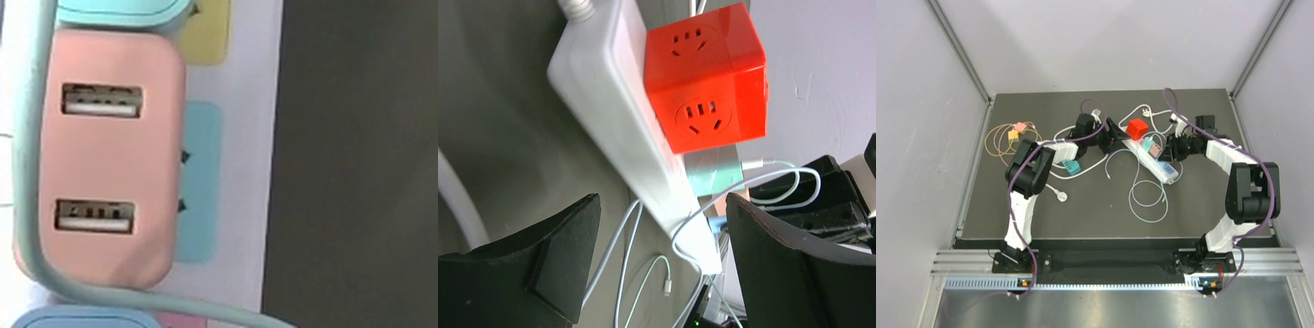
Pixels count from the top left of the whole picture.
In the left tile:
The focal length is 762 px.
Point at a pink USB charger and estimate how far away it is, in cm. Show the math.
Pixel: (105, 162)
Opposite edges: (103, 284), (117, 34)
Size in pixels = √((117 − 103)² + (284 − 34)²) = 250 px
Actual size ≈ 3.9 cm
Distance = focal length × actual size / size in pixels = 762 × 3.9 / 250 = 11.9 cm
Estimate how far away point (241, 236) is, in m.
0.151
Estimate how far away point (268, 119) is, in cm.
15.1
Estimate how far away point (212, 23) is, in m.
0.149
